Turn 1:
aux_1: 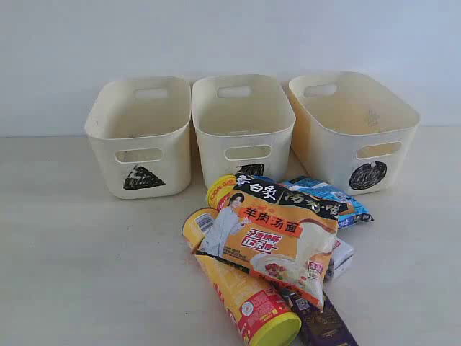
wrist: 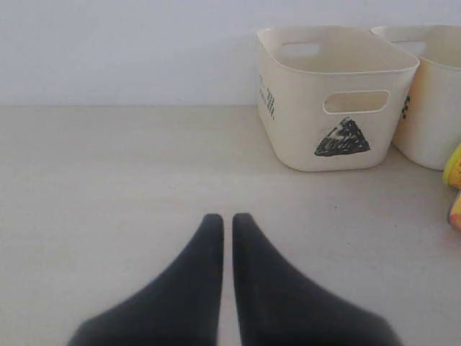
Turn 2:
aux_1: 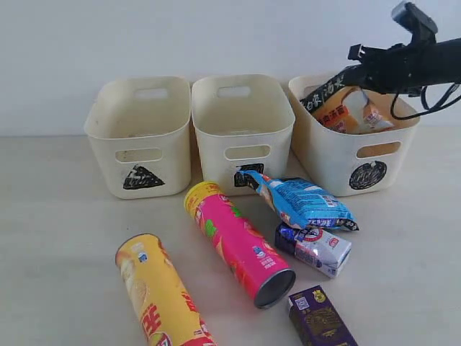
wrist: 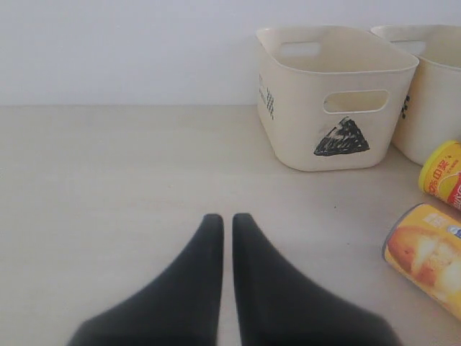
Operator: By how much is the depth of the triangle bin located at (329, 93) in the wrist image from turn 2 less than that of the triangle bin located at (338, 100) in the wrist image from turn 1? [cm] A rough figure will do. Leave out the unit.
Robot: 24
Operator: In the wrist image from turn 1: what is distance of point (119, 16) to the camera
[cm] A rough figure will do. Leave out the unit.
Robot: 60
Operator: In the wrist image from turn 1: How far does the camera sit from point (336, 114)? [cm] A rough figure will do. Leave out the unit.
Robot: 42
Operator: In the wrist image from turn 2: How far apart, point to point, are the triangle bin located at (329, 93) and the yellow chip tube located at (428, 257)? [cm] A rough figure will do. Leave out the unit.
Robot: 19
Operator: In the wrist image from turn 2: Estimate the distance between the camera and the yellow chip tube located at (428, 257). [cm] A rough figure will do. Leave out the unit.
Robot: 29
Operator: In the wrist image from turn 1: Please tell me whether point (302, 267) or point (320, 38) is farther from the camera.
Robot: point (320, 38)
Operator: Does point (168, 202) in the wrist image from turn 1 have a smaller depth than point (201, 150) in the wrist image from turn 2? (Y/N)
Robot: Y
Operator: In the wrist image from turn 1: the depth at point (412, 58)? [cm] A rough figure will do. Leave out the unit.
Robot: 45
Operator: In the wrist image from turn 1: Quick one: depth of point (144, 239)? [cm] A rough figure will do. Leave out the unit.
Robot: 38
